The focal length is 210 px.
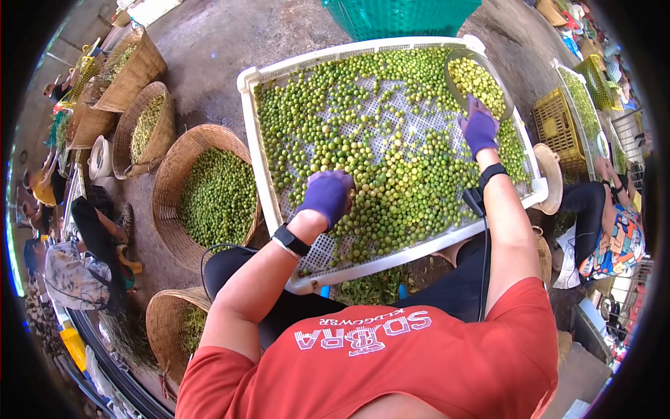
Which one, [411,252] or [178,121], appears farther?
[178,121]

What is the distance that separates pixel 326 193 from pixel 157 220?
79.4 centimetres

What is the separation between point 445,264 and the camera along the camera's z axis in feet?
2.550

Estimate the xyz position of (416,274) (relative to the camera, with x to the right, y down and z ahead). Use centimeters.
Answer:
(33.5, 27.8, 78.1)

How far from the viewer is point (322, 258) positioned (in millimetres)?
481

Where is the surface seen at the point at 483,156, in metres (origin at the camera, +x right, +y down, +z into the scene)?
(0.306, -0.098, 0.347)

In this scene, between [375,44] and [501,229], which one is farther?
[375,44]

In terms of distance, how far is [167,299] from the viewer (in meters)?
0.538

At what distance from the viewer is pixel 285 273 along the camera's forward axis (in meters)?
0.339

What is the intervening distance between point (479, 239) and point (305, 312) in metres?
0.556

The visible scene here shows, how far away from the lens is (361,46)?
0.488 m

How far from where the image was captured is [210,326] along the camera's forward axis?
0.233 meters

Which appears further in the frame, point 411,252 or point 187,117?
point 187,117

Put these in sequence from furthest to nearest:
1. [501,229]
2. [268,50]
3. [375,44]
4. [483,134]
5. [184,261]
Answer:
[268,50]
[184,261]
[375,44]
[483,134]
[501,229]

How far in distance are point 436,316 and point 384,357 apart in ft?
0.321

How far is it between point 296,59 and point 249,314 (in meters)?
0.594

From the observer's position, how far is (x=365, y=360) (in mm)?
184

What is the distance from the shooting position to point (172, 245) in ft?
2.263

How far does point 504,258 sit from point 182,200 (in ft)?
3.610

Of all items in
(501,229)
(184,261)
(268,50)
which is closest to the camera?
(501,229)

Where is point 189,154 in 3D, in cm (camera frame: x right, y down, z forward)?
(-62.7, -22.1, 76.1)

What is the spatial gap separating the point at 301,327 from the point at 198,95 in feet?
3.944

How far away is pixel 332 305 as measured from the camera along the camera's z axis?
618 millimetres
